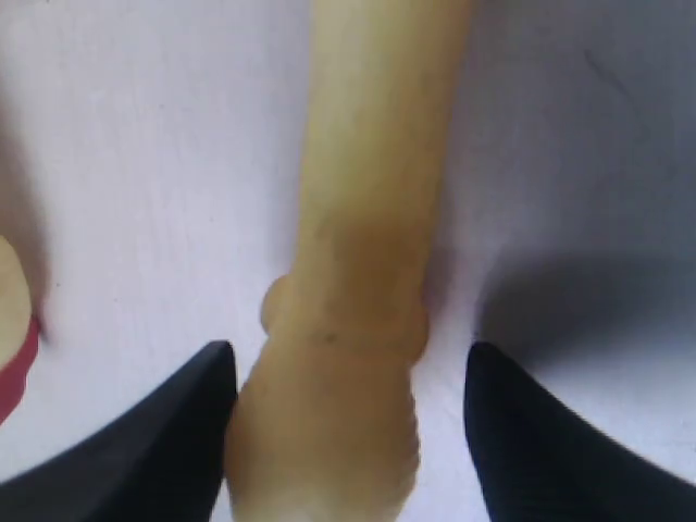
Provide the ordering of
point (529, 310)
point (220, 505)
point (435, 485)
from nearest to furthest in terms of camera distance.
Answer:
point (529, 310), point (435, 485), point (220, 505)

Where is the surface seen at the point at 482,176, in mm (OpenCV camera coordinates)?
(30, -13, 118)

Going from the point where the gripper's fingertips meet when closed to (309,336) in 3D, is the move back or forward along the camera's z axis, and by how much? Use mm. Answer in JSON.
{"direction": "back", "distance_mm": 26}

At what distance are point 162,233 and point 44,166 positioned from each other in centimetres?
5.1

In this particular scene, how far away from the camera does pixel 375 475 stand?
3.53 inches

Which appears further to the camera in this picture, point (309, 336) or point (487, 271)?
point (487, 271)

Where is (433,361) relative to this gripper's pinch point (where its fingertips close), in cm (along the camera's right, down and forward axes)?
(2.0, -0.1, 1.3)

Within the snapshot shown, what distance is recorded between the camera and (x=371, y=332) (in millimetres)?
95

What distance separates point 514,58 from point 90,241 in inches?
5.50

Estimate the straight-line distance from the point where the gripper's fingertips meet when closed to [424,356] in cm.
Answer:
2.3

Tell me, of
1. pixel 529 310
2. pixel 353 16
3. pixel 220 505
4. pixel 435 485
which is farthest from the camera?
pixel 220 505

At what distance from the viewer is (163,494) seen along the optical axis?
79mm

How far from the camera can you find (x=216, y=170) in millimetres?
148

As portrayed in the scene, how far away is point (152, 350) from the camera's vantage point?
17.4 cm

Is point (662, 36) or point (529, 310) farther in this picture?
point (529, 310)

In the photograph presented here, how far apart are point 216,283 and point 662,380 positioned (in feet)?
0.373

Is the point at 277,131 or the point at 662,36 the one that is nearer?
the point at 662,36

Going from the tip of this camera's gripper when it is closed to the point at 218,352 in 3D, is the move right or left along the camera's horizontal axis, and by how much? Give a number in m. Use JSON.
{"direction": "left", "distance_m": 0.027}

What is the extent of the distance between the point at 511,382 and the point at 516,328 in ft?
0.090

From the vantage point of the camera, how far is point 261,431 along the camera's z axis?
0.090 m

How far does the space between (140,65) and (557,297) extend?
0.125 metres

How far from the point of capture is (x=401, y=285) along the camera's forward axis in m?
0.097

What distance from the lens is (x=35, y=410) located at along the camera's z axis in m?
0.209

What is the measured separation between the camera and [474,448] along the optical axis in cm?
11.1

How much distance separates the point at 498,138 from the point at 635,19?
3.2cm

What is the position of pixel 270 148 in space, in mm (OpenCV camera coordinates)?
(-20, -23, 139)

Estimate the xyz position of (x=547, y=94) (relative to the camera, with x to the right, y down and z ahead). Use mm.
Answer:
(41, -29, 109)
